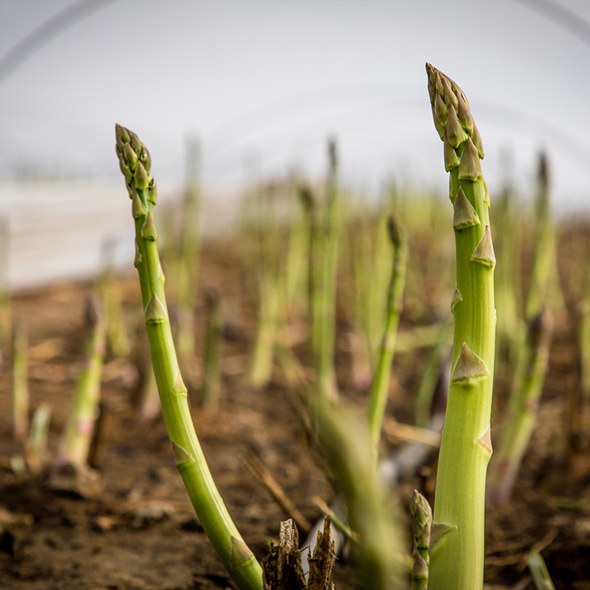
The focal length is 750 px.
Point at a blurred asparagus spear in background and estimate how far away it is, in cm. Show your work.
Pixel: (324, 274)
Endpoints: (324, 395), (331, 140)
Span in pixels = √((331 - 324)² + (395 - 140)²) = 255 px
True span ≈ 21.2 cm
Distance from the camera = focal length · true span / span in pixels = 750 · 21.2 / 255 = 62.4 cm
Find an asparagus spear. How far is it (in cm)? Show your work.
Pixel: (388, 333)
Endpoints: (374, 443), (397, 220)
Span in pixels = √((397 - 374)² + (443 - 220)²) = 224 px
True span ≈ 14.7 cm
Distance from the camera = focal length · true span / span in pixels = 750 · 14.7 / 224 = 49.2 cm
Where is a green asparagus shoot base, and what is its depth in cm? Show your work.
Pixel: (85, 396)
Endpoints: (73, 464), (98, 304)
Span in pixels = √((98 - 73)² + (464 - 304)²) = 162 px
True span ≈ 12.6 cm
Distance from the camera = focal length · true span / span in pixels = 750 · 12.6 / 162 = 58.3 cm
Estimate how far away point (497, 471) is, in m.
0.568
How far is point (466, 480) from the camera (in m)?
0.372
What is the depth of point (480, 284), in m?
0.375
